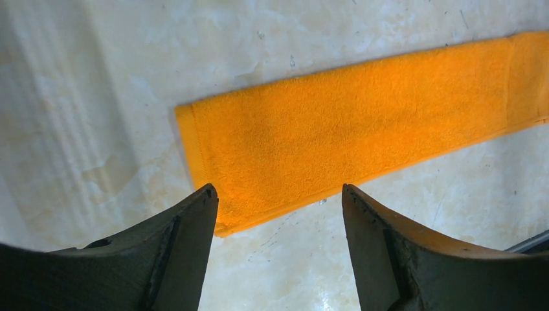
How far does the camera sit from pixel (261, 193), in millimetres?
Approximately 272 millimetres.
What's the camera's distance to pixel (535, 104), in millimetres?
Approximately 389 millimetres.
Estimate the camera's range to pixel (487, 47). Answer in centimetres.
Approximately 34.3 centimetres.
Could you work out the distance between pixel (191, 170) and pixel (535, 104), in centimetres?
Approximately 46.7 centimetres.
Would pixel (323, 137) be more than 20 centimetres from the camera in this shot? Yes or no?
Yes.
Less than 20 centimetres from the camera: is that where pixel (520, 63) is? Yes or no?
No.
